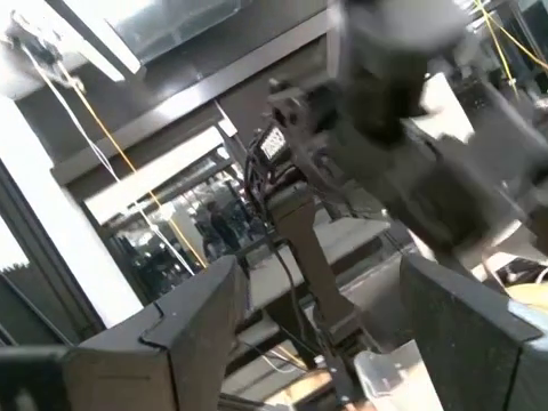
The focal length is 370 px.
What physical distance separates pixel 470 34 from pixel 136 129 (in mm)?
3533

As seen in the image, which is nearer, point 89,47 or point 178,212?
point 89,47

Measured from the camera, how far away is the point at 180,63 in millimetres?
3397

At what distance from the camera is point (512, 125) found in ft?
0.750

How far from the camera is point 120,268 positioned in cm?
355.8

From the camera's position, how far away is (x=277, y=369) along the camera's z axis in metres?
0.936

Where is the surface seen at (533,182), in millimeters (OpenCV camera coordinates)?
(169, -15, 231)

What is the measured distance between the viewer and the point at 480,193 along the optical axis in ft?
0.753

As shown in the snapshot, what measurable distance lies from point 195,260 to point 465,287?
3618 mm

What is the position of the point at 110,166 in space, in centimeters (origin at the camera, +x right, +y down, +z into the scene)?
(-151.1, -36.4, 345.1)

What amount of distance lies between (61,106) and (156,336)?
3916 mm

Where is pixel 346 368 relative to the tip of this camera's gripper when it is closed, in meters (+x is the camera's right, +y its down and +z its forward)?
(0.117, 0.276, 0.551)

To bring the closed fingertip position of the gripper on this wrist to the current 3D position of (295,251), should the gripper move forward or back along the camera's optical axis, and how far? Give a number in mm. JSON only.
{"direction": "forward", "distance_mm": 465}

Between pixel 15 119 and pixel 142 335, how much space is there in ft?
13.334

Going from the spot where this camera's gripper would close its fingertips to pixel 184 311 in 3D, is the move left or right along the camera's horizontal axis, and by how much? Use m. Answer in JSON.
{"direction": "left", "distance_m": 0.031}

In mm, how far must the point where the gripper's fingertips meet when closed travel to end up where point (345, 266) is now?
984

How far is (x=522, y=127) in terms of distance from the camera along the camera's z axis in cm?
22.6

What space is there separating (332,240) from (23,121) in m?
3.343

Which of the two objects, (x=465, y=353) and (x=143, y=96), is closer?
(x=465, y=353)

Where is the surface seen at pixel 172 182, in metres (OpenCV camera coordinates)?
(-0.951, -0.222, 3.522)

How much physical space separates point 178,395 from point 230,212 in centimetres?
352.2

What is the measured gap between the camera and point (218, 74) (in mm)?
3424

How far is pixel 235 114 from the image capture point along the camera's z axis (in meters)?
3.481

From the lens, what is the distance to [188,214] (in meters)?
3.548

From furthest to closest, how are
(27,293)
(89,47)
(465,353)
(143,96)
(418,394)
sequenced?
1. (143,96)
2. (27,293)
3. (89,47)
4. (418,394)
5. (465,353)

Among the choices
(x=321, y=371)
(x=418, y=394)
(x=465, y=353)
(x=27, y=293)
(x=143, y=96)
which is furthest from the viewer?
(x=143, y=96)

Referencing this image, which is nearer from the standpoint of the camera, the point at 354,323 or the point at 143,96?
the point at 354,323
